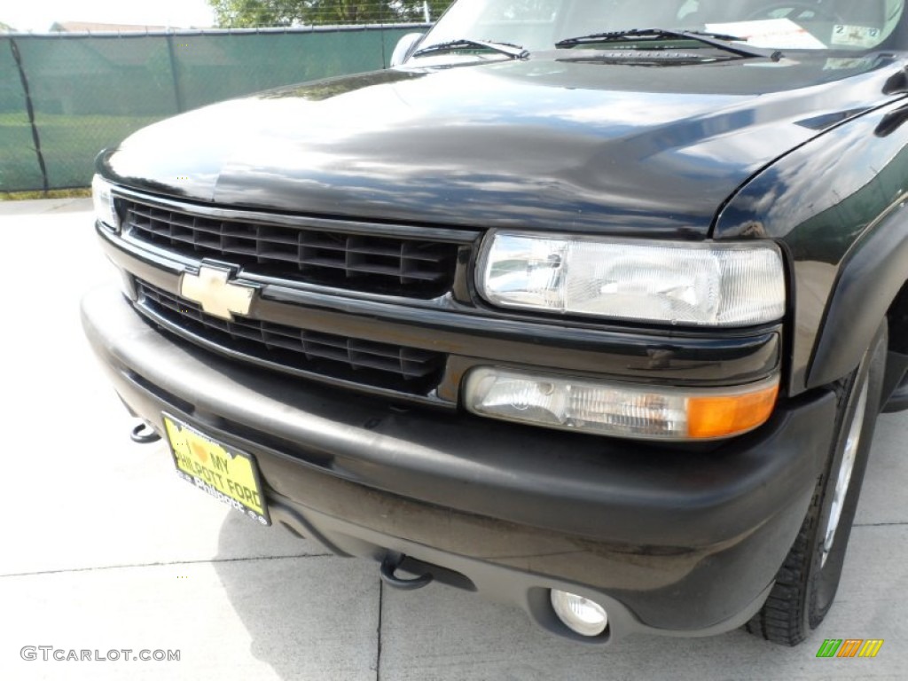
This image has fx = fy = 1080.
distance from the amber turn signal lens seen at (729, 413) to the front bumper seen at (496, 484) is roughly 0.34 m
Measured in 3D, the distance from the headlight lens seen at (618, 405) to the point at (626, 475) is 0.10 m.
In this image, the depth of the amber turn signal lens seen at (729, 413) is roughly 1.49 m.
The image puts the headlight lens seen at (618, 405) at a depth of 1.51 m.
